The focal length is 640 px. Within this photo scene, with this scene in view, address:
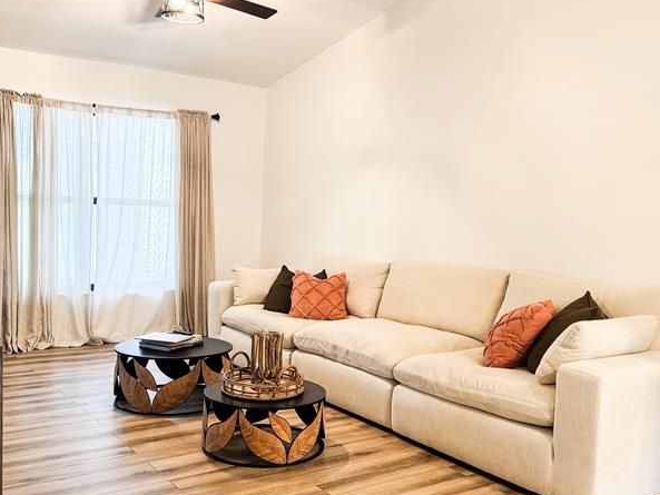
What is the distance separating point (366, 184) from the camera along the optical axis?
5292mm

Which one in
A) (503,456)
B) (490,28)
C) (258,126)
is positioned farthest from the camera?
(258,126)

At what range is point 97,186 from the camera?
581 cm

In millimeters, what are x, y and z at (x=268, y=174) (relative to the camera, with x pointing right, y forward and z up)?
(-642, 6700, 766)

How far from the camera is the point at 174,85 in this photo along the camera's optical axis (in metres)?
6.22

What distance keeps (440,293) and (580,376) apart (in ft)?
5.74

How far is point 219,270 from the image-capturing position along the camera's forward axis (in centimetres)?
661

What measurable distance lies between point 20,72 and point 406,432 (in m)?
4.43

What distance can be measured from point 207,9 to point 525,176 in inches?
106

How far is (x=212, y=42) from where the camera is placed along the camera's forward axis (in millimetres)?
5536

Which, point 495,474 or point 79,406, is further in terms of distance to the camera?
point 79,406

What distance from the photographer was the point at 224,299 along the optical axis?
17.3 feet

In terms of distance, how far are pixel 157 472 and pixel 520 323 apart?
6.11ft

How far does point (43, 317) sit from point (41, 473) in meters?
3.00

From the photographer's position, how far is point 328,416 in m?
3.82

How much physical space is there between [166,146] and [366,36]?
2.21 meters

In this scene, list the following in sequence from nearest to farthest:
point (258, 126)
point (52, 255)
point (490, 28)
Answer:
point (490, 28)
point (52, 255)
point (258, 126)

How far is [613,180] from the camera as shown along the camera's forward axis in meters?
3.52

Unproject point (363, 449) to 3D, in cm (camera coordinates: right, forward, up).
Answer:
(17, 324, -103)

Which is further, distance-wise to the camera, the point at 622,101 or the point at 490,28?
the point at 490,28

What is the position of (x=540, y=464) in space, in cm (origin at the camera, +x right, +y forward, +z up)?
(87, 266, -90)

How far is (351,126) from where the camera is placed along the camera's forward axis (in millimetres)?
5474
